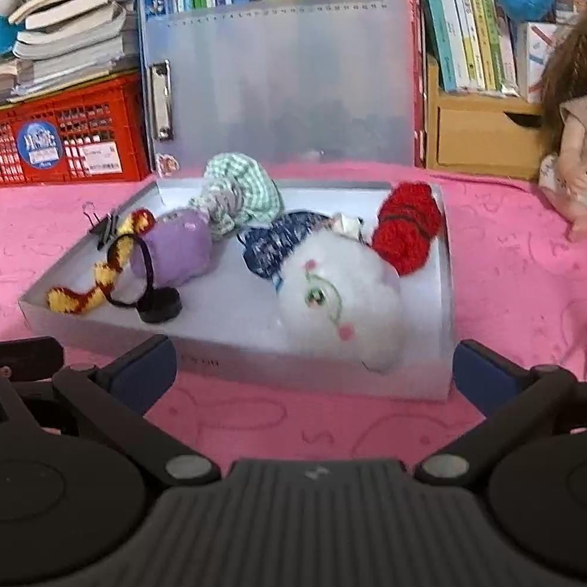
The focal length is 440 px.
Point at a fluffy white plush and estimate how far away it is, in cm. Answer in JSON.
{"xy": [338, 299], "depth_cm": 24.4}
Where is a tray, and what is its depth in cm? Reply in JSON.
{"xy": [236, 350], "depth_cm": 22.9}
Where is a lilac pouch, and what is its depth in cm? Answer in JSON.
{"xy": [177, 240], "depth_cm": 32.9}
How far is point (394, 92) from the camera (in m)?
0.47
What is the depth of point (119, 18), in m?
0.46
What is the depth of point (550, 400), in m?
0.07
